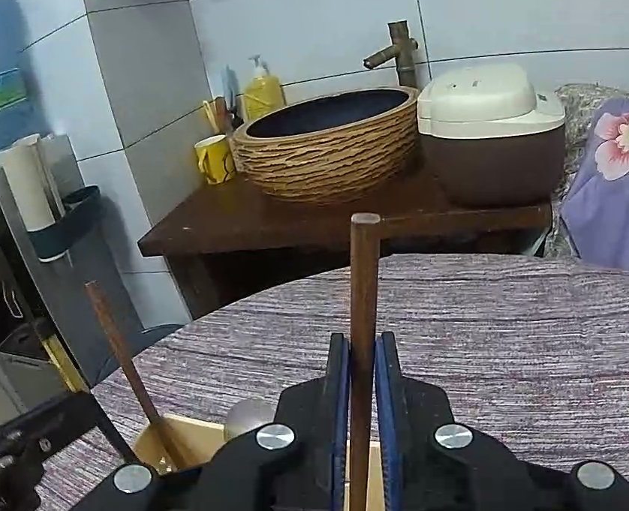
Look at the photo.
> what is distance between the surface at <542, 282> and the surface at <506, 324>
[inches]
3.2 inches
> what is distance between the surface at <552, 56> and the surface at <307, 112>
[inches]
23.9 inches
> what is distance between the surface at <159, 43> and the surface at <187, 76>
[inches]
5.3 inches
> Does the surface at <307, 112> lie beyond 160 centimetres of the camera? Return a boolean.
False
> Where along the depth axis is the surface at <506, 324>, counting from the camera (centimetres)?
44.4 centimetres
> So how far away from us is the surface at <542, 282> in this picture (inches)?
18.9 inches
